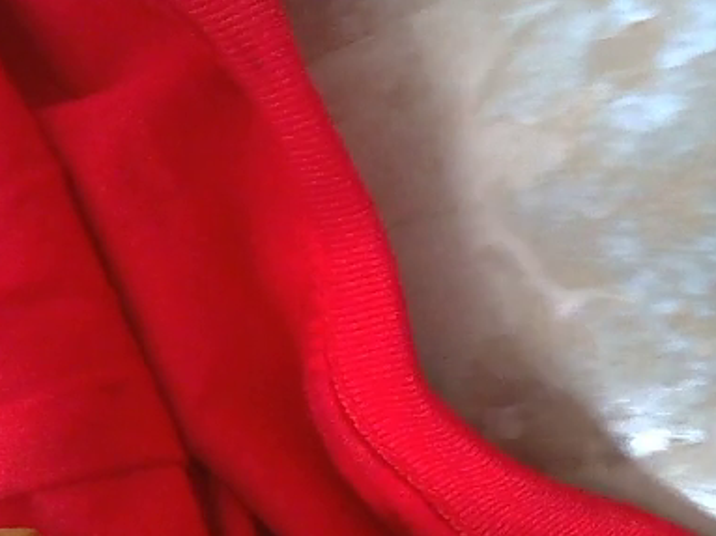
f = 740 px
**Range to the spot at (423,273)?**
~10.5 centimeters

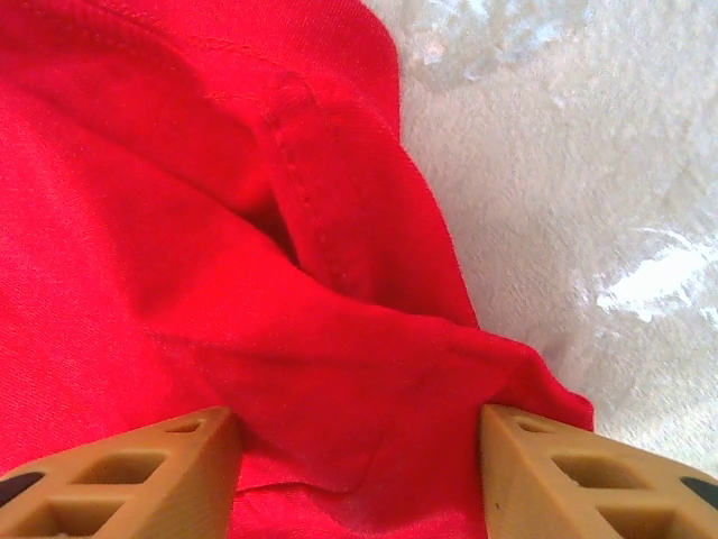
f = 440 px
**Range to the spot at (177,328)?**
~8.9 centimeters

